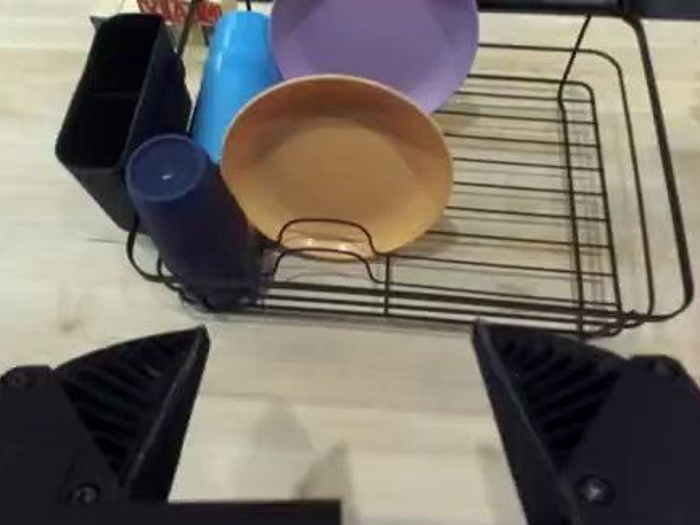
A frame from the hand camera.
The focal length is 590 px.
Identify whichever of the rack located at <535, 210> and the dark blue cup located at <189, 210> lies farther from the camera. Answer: The rack, by depth.
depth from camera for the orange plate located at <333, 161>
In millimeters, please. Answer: That's 453 millimeters.
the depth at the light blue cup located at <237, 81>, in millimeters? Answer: I'd say 499 millimeters.
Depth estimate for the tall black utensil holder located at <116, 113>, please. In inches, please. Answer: 18.3 inches from the camera.
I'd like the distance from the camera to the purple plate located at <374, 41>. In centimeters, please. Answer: About 51.6 centimeters from the camera.
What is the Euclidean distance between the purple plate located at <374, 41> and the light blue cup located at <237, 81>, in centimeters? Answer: 12.5 centimeters or so.
